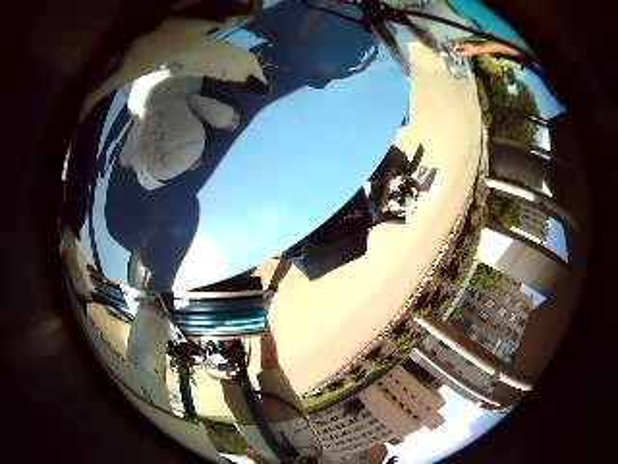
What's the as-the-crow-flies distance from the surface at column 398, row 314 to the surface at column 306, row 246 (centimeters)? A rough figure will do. 444 cm
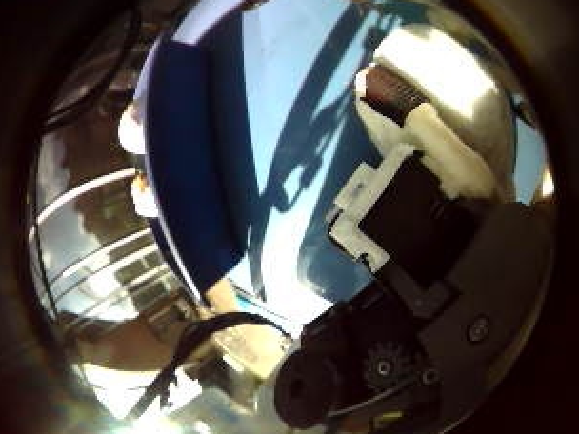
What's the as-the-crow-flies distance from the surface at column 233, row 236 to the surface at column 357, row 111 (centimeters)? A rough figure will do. 22 cm
